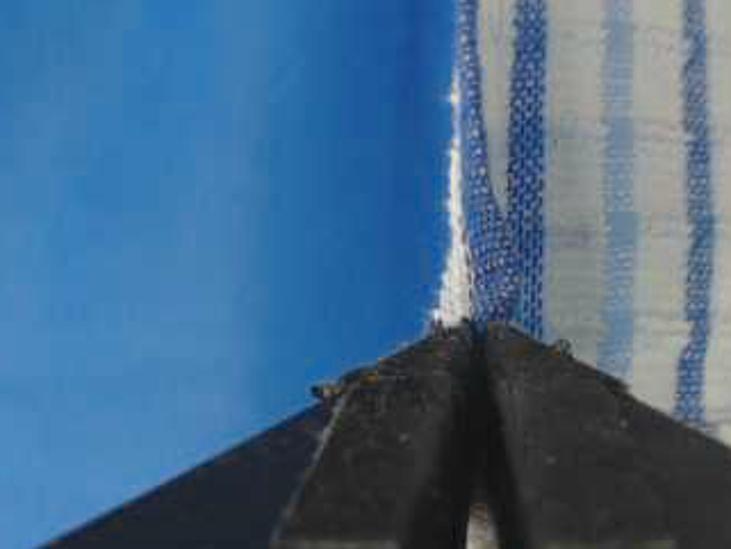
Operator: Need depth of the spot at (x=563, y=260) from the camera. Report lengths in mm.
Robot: Maybe 201 mm.
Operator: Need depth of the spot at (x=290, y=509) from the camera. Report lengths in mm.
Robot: Maybe 95 mm.
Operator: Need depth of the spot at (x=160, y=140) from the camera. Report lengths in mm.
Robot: Maybe 272 mm.
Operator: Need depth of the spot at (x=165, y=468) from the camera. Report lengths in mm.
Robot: Maybe 266 mm.
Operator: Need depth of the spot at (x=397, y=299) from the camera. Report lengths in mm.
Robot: Maybe 258 mm.
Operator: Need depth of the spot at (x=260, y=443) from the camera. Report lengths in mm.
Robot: Maybe 111 mm.
